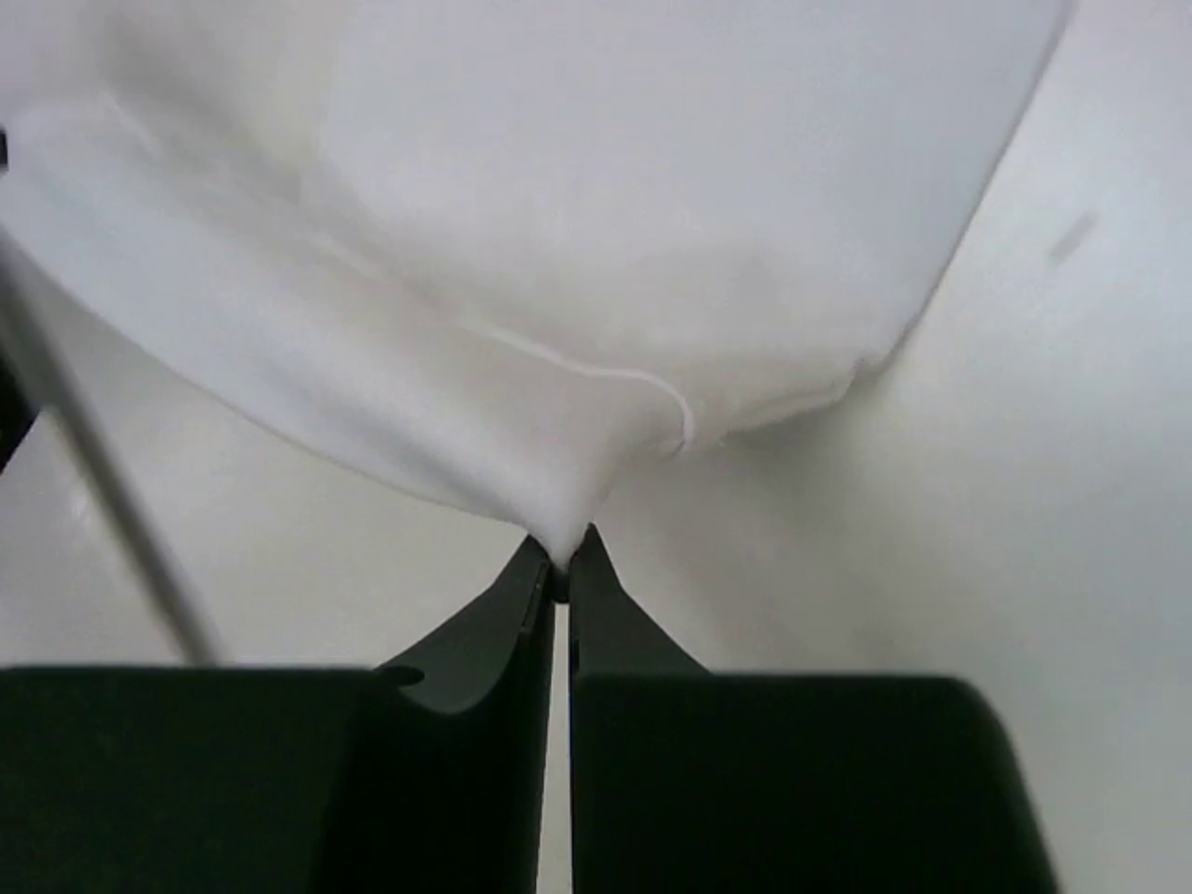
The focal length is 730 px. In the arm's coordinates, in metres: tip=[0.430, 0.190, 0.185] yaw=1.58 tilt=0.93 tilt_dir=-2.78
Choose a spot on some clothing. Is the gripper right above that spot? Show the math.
Clothing: at (559, 244)
Going straight down, the gripper lands at: (754, 485)
Offset right in the image ≈ -0.089 m
Offset up in the image ≈ 0.107 m
Image right, in the arm's axes = (cos(yaw), sin(yaw)) = (cos(1.58), sin(1.58)) = (-0.009, 1.000)
Image up, in the arm's axes = (-sin(yaw), cos(yaw)) = (-1.000, -0.009)
Move = offset right · image right + offset up · image up = -0.089 · (-0.009, 1.000) + 0.107 · (-1.000, -0.009) = (-0.106, -0.090) m
New position = tip + move = (0.430, 0.190) + (-0.106, -0.090) = (0.324, 0.100) m
Length of the move = √((-0.106)² + (-0.090)²) = 0.139 m
Lined up (within 0.02 m)? 0.139 ≥ 0.02, so no
